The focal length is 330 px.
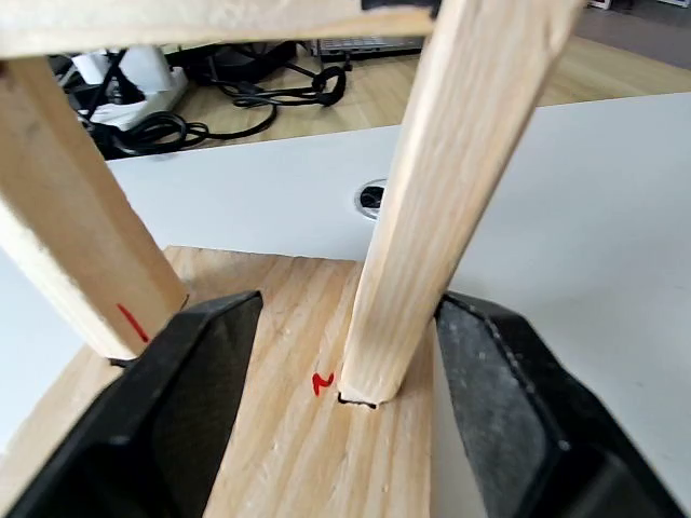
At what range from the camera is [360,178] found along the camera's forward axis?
0.881 feet

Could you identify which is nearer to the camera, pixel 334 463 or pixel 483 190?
pixel 483 190

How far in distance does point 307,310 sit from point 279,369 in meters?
0.030

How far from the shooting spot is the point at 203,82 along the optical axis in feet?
1.606

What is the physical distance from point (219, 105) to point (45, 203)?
41.5 centimetres

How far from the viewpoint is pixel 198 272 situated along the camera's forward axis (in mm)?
163

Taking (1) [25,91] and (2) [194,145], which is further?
(2) [194,145]

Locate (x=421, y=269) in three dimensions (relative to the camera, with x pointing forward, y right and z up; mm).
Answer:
(79, 18, 2)

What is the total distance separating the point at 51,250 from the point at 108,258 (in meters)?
0.018

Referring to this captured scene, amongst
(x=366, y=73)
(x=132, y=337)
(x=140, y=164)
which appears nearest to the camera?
(x=132, y=337)

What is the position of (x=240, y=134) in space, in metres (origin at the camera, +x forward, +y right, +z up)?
(0.363, -0.116, 0.159)

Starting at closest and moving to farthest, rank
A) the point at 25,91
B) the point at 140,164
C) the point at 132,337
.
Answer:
the point at 25,91, the point at 132,337, the point at 140,164

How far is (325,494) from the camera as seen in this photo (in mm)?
98

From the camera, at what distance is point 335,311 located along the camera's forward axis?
0.145 meters

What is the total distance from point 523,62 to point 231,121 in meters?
0.412

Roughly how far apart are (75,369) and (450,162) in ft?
0.508

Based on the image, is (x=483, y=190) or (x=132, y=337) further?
(x=132, y=337)

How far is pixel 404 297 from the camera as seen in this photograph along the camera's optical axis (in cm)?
8.5

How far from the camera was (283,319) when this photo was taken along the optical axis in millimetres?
143

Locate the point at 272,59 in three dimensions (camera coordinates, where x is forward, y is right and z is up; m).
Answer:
(0.544, -0.120, 0.362)

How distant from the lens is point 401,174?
0.222 feet

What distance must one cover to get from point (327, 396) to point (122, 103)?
16.65 inches

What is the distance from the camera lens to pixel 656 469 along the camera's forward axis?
0.114 meters
